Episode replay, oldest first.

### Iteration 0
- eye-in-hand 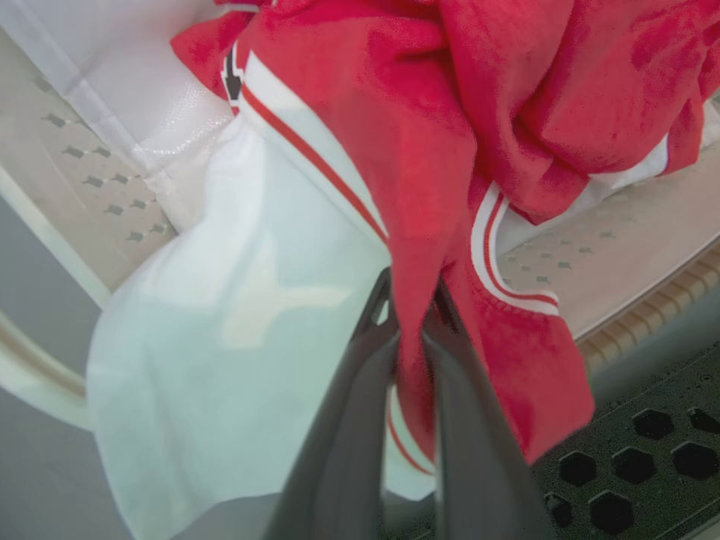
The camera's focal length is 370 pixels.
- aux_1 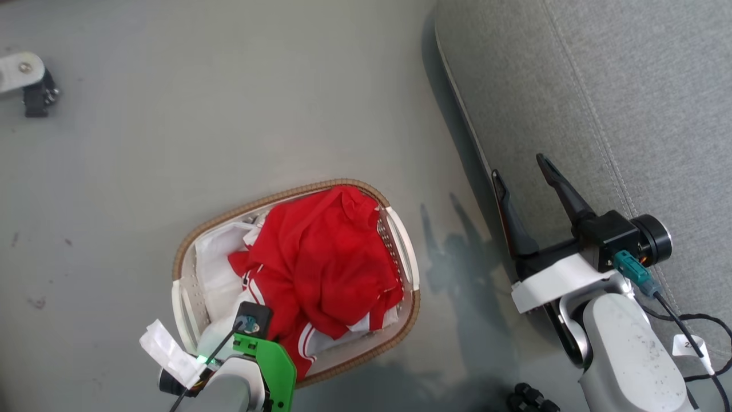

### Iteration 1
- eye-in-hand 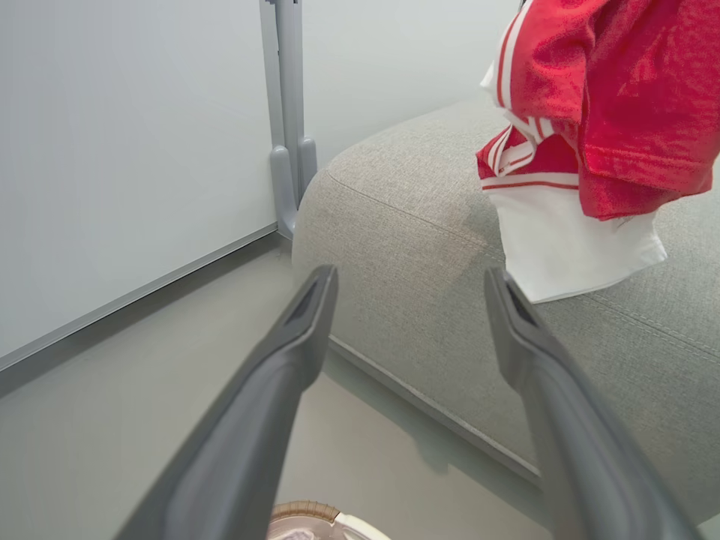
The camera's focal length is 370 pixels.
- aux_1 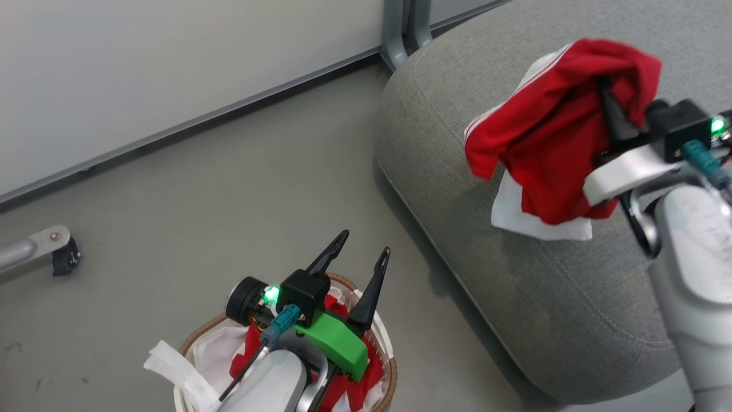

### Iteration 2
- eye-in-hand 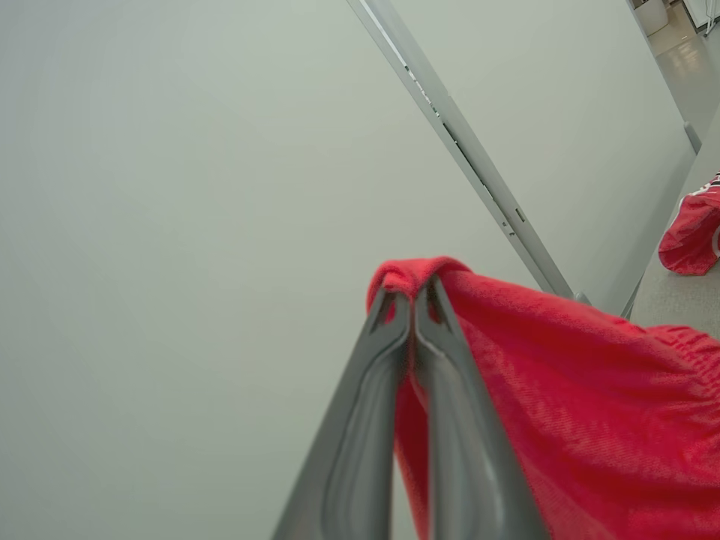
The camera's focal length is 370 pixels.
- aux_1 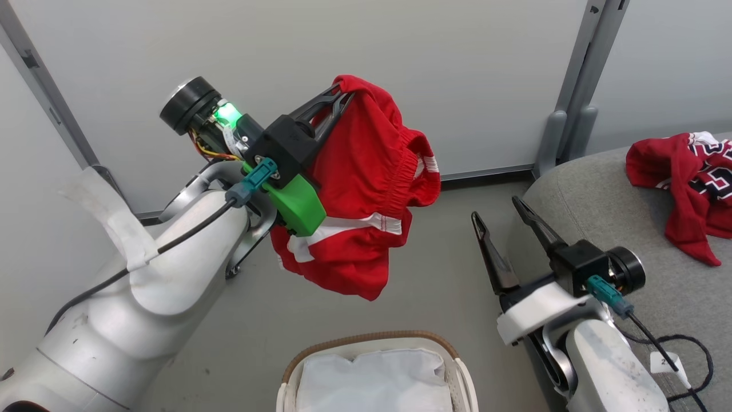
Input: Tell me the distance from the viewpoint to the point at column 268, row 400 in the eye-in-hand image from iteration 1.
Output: The depth is 71 millimeters.
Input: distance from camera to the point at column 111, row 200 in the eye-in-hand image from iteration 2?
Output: About 463 millimeters from the camera.
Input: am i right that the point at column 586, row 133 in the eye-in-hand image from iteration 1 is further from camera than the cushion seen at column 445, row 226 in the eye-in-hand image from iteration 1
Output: no
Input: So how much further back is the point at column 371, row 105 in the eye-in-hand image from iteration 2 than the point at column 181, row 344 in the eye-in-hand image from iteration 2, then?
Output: By about 139 millimeters.
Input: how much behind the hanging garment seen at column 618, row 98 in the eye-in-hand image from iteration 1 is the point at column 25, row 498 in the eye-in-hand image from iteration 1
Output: I'd say 272 millimeters.
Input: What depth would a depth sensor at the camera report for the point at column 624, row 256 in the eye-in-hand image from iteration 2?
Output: 927 millimeters.
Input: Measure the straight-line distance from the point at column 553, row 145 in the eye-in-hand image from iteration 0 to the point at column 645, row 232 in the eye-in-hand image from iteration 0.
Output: roughly 62 millimeters
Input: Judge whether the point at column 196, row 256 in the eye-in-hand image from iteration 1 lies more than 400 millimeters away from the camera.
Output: yes
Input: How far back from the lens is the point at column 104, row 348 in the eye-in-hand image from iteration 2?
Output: About 453 millimeters from the camera.
